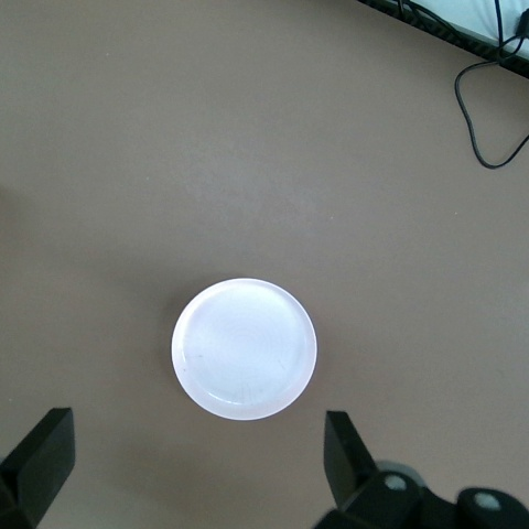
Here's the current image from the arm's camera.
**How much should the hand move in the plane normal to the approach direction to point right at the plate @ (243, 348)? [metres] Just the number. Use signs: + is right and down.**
+0.028, +0.092

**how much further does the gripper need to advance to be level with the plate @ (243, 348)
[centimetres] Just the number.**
38.1

